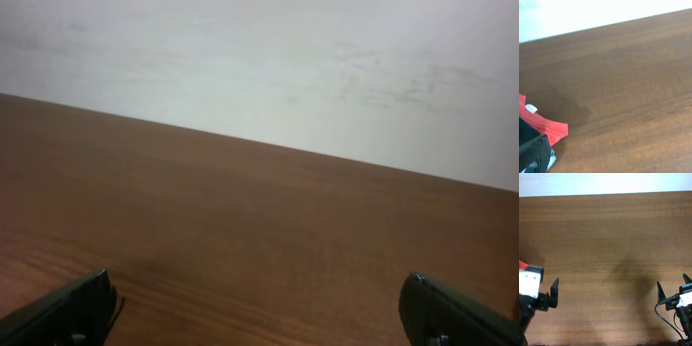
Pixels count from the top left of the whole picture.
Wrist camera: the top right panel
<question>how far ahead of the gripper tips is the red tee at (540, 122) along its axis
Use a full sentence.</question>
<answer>Along the gripper's pointing direction, the red tee at (540, 122) lies ahead of the fingertips by 18cm.</answer>
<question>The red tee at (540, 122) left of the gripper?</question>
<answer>yes</answer>
